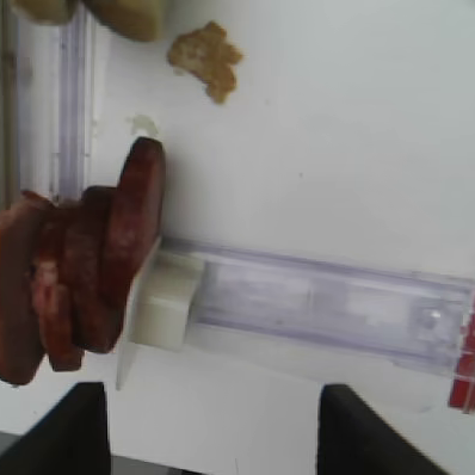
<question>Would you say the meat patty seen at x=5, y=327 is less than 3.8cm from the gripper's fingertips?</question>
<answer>no</answer>
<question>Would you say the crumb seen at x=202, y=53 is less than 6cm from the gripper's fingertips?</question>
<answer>no</answer>
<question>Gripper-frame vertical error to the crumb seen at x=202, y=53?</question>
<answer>up: 6.9cm</answer>
